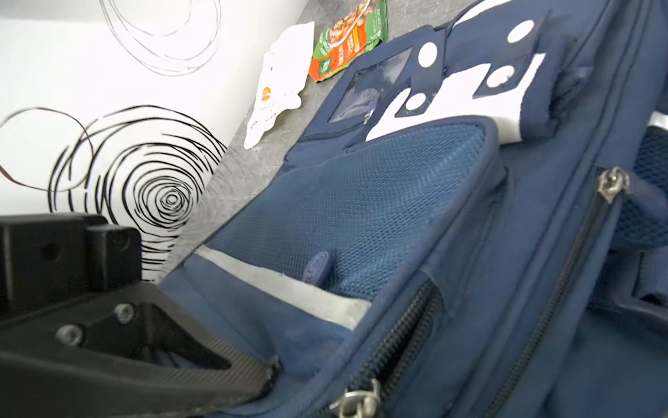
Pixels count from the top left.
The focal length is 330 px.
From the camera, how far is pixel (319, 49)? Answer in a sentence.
Pixel (319, 49) has a depth from the camera of 592mm.
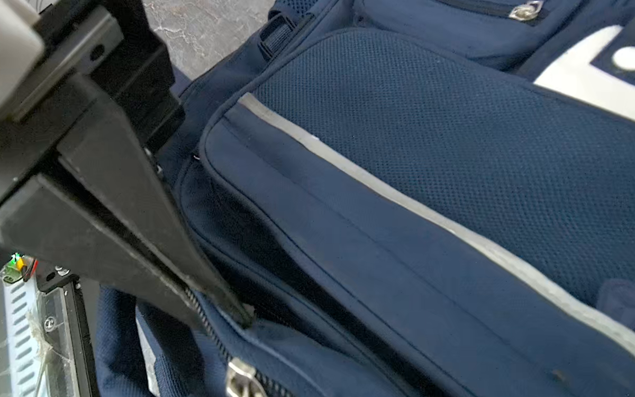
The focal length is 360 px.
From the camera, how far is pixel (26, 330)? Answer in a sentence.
Pixel (26, 330) has a depth from the camera of 280mm.
